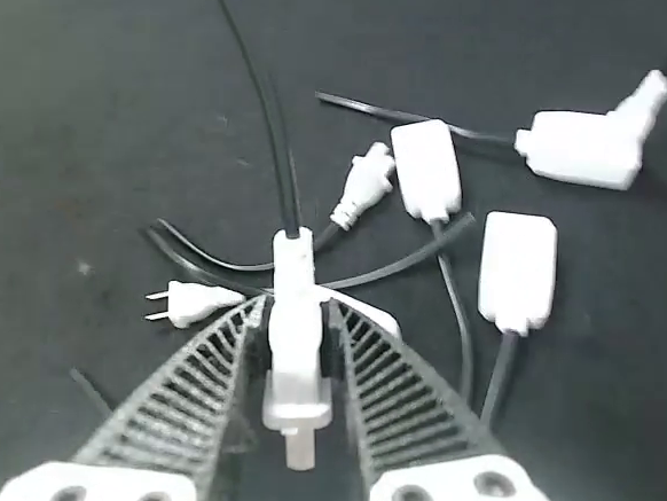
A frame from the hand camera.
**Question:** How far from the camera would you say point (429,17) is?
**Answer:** 372 mm

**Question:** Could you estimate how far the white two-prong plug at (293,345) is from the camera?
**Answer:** 119 mm

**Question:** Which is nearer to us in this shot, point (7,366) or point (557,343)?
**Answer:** point (557,343)

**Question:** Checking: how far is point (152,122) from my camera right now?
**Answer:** 378 mm

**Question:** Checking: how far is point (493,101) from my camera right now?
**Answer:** 319 mm

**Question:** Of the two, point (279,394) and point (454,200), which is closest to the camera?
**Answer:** point (279,394)

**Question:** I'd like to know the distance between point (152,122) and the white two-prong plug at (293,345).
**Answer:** 308 mm

